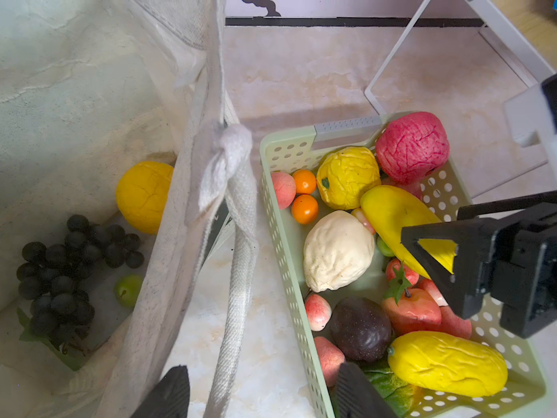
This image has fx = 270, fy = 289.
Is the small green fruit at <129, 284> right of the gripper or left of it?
left

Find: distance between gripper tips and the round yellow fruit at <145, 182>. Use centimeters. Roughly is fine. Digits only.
22

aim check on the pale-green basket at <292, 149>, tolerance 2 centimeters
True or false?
False

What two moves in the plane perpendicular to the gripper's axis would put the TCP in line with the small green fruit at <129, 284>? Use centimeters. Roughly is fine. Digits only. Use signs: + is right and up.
-13, -8

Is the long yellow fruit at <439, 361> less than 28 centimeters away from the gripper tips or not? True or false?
True

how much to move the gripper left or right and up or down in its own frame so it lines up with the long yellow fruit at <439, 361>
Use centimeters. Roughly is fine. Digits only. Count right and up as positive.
16, -11

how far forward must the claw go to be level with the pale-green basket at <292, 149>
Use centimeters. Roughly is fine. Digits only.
24

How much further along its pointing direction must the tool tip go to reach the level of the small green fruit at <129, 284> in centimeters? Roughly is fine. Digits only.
16

